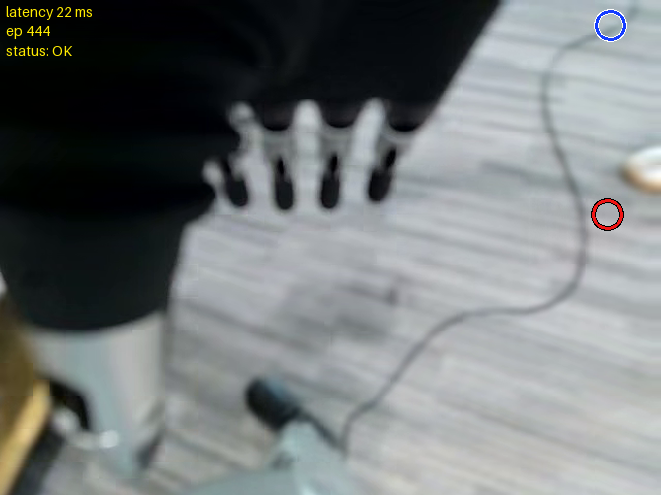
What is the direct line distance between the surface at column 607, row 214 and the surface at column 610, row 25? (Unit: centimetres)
About 63.2 cm.
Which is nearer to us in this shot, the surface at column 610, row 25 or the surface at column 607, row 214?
The surface at column 607, row 214.
